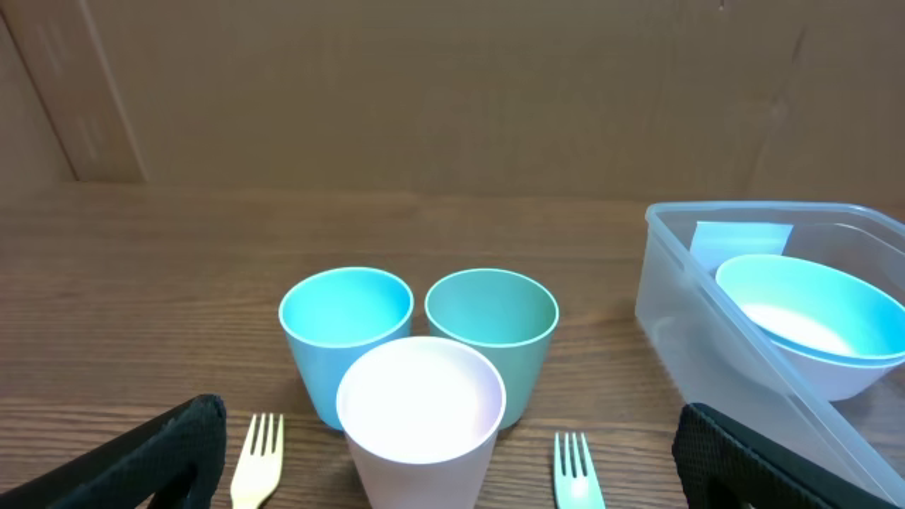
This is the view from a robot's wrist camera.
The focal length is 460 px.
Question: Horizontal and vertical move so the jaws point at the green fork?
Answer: Shift it 69 mm to the right and 158 mm down.

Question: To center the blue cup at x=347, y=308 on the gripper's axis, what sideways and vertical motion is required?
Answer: Aligning the claw with the blue cup at x=347, y=308 in the end effector's frame takes 70 mm to the left and 92 mm down.

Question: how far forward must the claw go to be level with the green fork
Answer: Still 118 mm.

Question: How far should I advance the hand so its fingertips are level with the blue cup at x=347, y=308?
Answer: About 185 mm, forward only.

